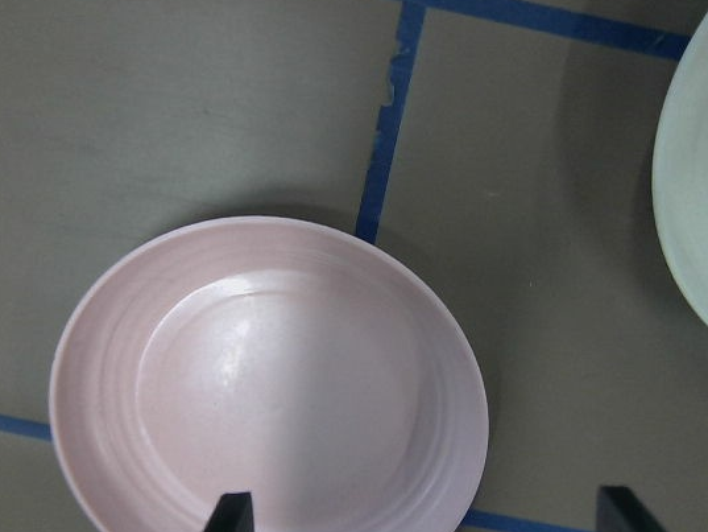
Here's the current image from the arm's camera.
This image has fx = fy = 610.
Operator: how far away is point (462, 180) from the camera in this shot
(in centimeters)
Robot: Around 26.7 cm
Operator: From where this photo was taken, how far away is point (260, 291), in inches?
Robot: Around 11.3 in
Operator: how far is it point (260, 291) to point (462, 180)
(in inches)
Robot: Around 4.1 in
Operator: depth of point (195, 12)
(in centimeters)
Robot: Around 25.7 cm
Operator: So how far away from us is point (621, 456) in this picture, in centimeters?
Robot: Around 29.8 cm
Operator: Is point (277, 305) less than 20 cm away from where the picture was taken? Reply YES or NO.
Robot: NO
